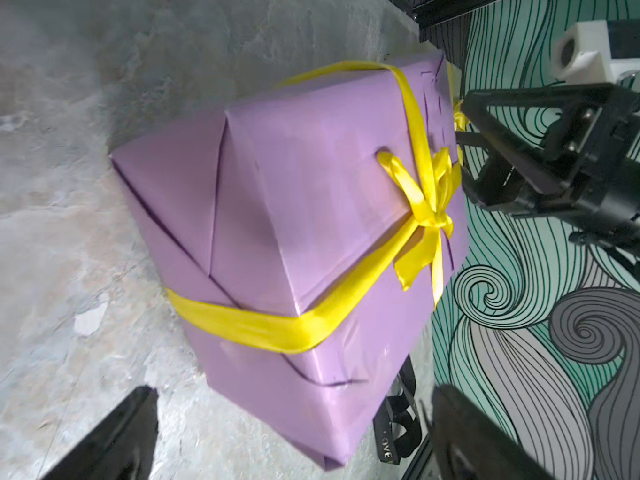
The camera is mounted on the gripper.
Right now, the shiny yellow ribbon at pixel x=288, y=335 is 1.5 inches from the gripper tips.
